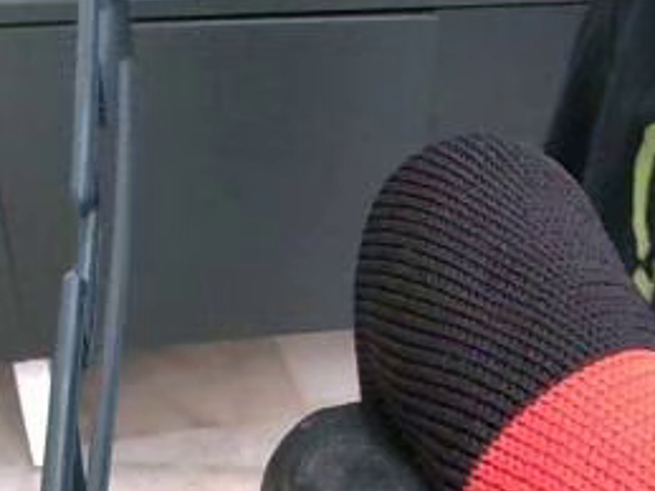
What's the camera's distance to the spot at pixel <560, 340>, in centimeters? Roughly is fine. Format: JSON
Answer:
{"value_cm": 7}
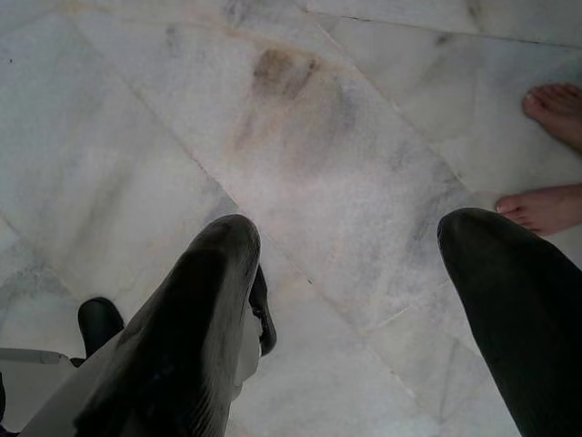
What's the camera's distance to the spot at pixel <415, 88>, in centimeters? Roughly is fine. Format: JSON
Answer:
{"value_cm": 65}
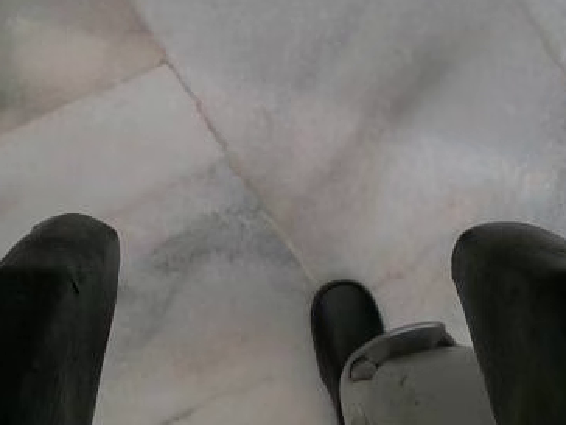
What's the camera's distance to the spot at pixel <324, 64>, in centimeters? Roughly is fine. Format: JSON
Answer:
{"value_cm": 64}
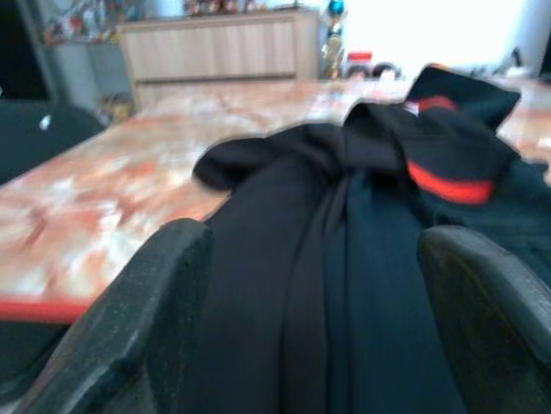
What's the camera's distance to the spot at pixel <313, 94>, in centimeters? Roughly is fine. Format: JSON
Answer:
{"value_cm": 88}
